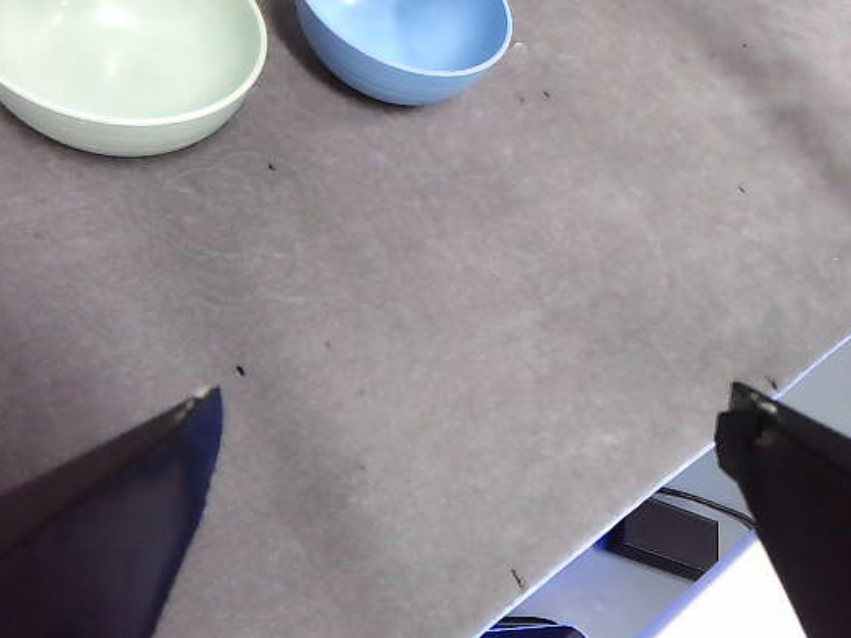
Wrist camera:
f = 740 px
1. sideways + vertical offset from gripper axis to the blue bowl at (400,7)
The gripper should go 5.0 cm left and 5.7 cm up.
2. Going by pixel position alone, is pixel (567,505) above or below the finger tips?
Pixel (567,505) appears below the finger tips in the photo.
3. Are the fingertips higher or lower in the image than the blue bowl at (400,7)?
The fingertips are lower in the image.
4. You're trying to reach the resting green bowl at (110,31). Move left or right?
For the resting green bowl at (110,31), it's left.
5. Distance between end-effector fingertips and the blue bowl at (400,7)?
It's 42.0 cm.
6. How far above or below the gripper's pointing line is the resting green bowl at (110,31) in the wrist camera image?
Target offset 4.7 cm up.
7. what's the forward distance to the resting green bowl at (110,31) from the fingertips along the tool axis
30.5 cm or so.
